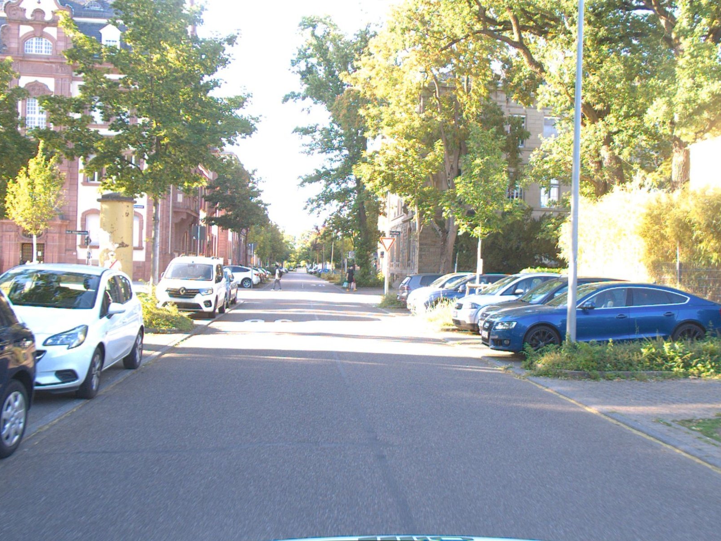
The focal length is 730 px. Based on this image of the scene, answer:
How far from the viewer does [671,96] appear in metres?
25.9

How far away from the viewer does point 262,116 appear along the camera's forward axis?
17998mm

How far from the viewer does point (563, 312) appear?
13.3 m

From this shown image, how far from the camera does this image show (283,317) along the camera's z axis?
23.7 metres

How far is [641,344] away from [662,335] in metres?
1.52

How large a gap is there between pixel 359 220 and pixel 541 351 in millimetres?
48887

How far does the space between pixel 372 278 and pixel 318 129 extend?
44.6 ft

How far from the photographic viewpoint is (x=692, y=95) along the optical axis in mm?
25796

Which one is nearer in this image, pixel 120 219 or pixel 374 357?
pixel 374 357

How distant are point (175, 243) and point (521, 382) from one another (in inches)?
2052

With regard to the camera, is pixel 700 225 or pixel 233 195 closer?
pixel 700 225

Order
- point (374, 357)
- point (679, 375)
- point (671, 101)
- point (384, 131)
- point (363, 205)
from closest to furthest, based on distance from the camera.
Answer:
point (679, 375) < point (374, 357) < point (671, 101) < point (384, 131) < point (363, 205)

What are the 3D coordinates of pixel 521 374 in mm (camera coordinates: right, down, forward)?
(2551, 1570, 11468)

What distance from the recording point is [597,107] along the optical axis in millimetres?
32931

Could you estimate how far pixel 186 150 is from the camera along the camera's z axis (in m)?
17.9

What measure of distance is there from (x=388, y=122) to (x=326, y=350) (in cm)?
1941

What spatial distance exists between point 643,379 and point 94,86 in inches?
560

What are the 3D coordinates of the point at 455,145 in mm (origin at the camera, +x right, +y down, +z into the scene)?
(6617, -8312, 50629)

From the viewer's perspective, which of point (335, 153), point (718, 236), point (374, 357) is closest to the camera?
point (374, 357)

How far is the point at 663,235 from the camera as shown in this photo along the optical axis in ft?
67.8

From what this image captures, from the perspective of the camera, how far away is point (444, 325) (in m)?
20.3

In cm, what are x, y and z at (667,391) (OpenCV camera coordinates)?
(415, 155, 974)

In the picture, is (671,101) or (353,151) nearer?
(671,101)
